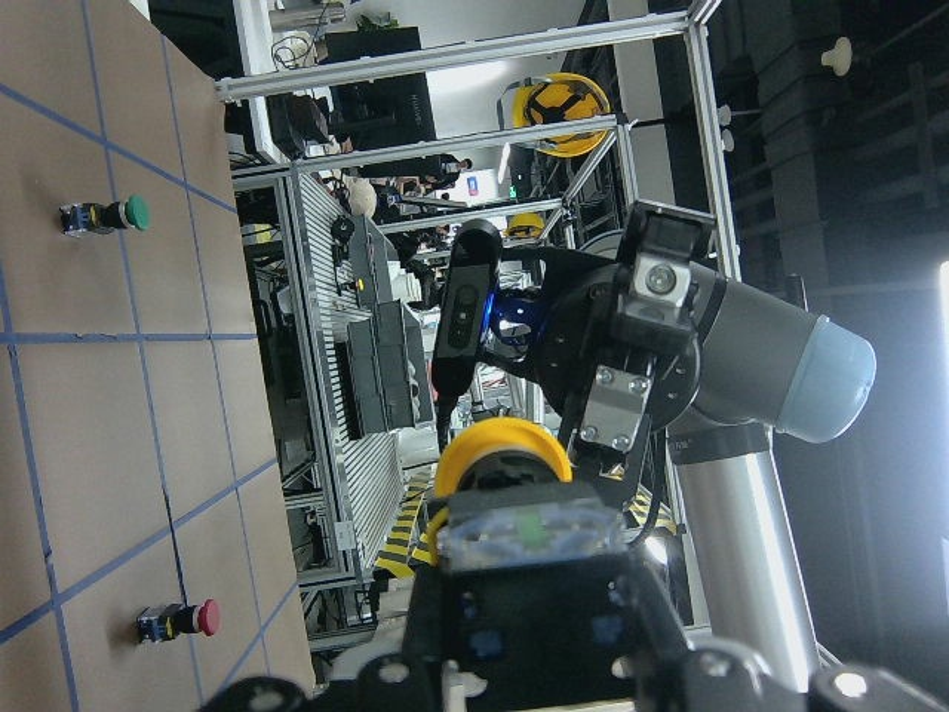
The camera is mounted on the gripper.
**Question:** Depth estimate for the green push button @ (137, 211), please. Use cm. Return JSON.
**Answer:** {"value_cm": 75}

